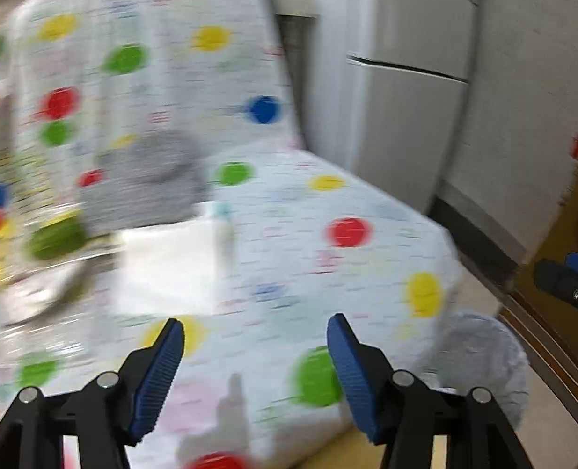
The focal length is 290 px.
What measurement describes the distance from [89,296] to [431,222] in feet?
1.202

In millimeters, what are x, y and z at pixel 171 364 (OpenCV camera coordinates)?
(-41, 46, 89)

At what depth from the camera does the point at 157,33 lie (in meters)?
0.291

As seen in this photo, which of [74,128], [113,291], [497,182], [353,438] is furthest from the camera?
[497,182]

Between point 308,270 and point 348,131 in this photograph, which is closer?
point 308,270

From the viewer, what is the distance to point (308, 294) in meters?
0.237

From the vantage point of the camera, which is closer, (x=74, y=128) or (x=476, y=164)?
(x=74, y=128)

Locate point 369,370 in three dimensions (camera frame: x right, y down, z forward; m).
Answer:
(0.026, 0.041, 0.080)

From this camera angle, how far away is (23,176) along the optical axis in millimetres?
249

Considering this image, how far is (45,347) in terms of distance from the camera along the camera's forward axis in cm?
15.8

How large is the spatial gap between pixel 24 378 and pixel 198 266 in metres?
0.192

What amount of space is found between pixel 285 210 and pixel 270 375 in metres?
0.194

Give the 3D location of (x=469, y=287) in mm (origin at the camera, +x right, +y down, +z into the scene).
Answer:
(658, 176, 887)

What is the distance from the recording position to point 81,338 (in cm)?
17.5

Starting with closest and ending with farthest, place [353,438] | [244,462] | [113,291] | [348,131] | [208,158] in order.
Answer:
[244,462] < [353,438] < [113,291] < [208,158] < [348,131]

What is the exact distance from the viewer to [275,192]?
0.360 meters

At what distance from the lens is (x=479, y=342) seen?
0.453 m

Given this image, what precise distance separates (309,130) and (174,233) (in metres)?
0.508

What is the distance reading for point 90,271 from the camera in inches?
8.71

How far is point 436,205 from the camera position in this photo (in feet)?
3.480

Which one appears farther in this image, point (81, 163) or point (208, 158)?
point (208, 158)

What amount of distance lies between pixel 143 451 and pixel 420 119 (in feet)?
2.616

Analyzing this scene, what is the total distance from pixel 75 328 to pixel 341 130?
577mm
